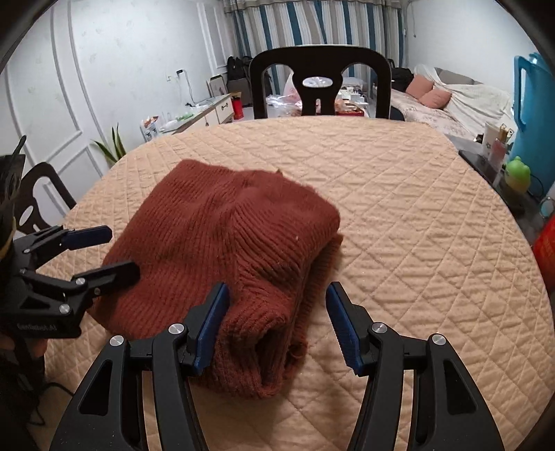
Please tell me whether the quilted peach table cover at (416, 226) or the rust-red knit sweater at (222, 257) is farther from the camera. -> the quilted peach table cover
quick q: pixel (229, 412) farther from cam than pixel (187, 115)? -> no
So how far is the quilted peach table cover at (416, 226) from the rust-red knit sweater at (222, 257)? -> 0.175 meters
From this vantage point, how far off is pixel (375, 69)? -> 0.364 meters
Give the depth of pixel (127, 329) relative to the camera. -> 0.099 meters
Estimate the distance that separates pixel (154, 161) and pixel (375, 69). -> 0.556 meters
